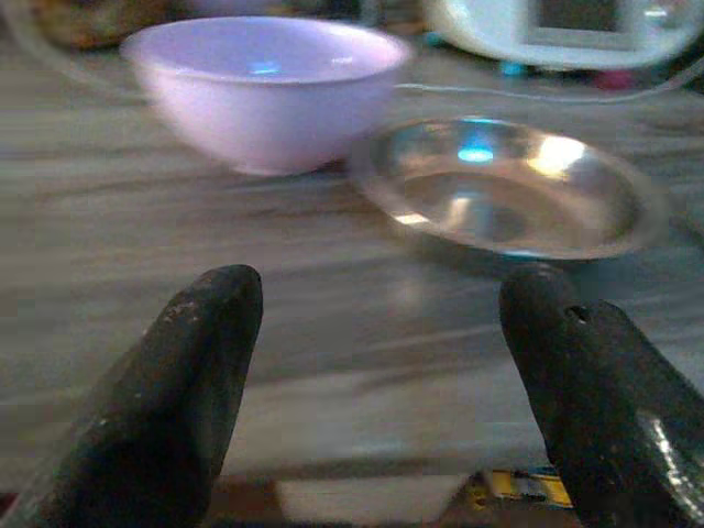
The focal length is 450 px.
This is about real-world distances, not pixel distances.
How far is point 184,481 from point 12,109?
39.7 centimetres

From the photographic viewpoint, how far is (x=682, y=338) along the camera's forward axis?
0.185 m

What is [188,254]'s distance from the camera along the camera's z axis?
0.690 ft

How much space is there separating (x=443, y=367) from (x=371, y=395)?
0.030m

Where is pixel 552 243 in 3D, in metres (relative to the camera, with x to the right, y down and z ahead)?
(0.098, -0.010, 0.222)

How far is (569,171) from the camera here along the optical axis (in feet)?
0.832

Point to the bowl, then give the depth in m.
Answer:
(265, 88), 0.194 m

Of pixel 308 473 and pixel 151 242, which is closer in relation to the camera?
pixel 308 473

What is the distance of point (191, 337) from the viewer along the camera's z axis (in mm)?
69

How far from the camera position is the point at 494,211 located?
0.801 feet

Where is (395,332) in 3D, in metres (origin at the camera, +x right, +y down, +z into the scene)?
(0.016, 0.028, 0.179)

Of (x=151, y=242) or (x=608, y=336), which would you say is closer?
(x=608, y=336)

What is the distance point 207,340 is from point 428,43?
1.998 feet

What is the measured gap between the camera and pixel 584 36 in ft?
1.460

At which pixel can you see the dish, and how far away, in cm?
(512,186), 26.3 cm

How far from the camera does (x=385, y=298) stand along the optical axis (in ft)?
0.636

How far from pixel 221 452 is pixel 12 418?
108mm

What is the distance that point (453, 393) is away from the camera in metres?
0.157
